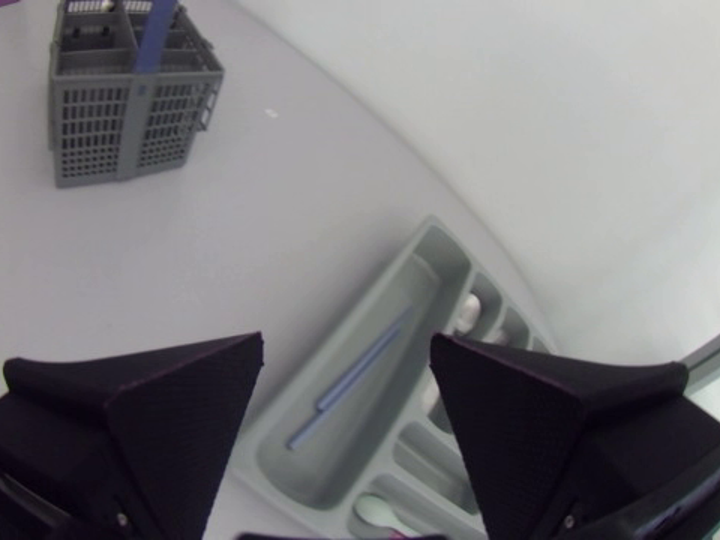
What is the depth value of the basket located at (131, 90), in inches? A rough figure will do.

7 in.

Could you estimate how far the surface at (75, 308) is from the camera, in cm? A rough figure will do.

Looks like 18 cm.

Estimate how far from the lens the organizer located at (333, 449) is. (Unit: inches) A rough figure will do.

Estimated at 10 in.

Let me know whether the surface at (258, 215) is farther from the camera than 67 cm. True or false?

false

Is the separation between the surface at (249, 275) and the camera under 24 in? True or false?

true

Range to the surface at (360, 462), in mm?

It's about 225 mm away.

